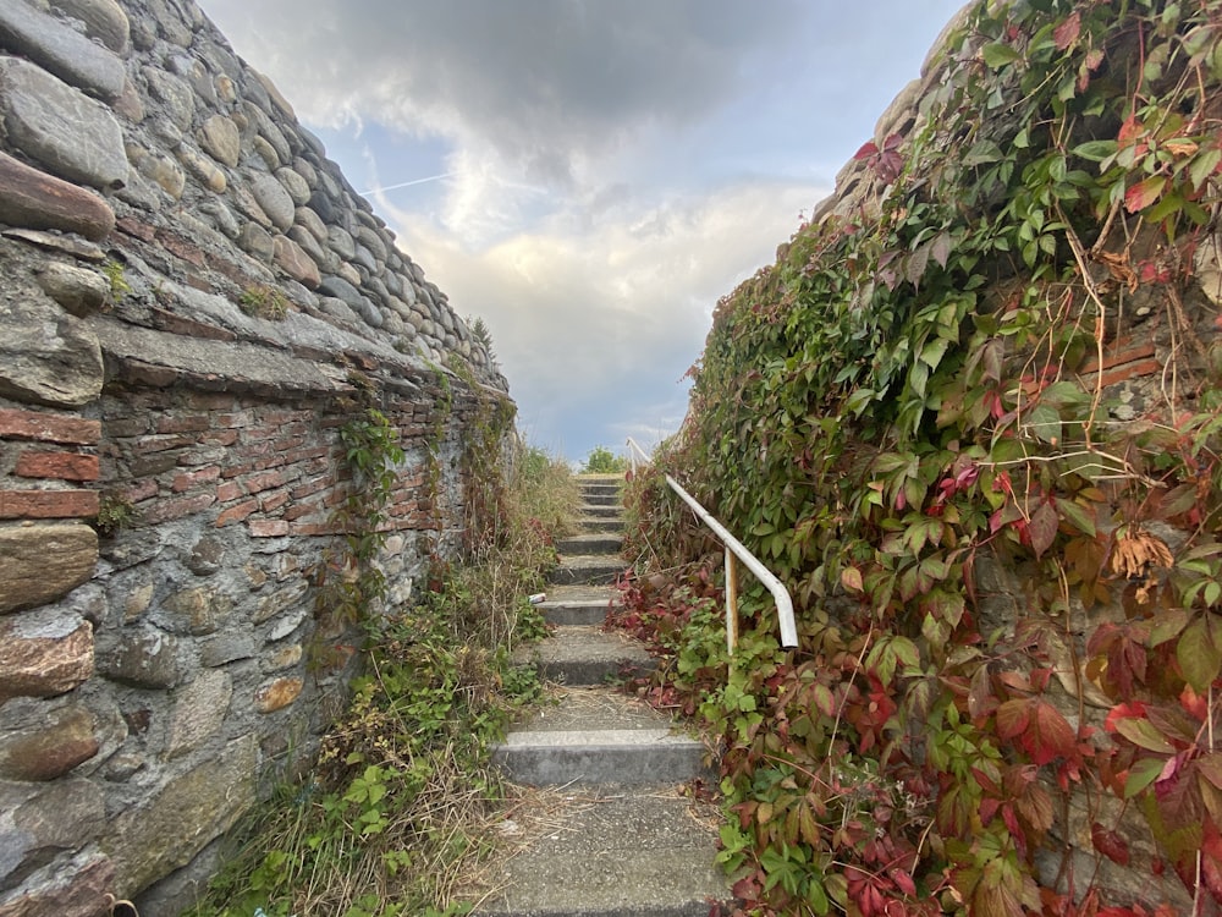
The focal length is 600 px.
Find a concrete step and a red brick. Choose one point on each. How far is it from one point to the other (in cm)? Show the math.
Concrete step: pixel (598, 743), depth ≈ 230.0 cm
Red brick: pixel (58, 466), depth ≈ 134.7 cm
Gap across the image ≈ 160.6 cm
Depth gap = 230.0 - 134.7 = 95.3 cm
Straight-line distance = √(gap across the image² + depth gap²) = √(160.6² + 95.3²) = 186.7 cm
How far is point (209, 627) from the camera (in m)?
1.726
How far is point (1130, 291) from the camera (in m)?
1.369
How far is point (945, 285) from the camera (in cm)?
164.5
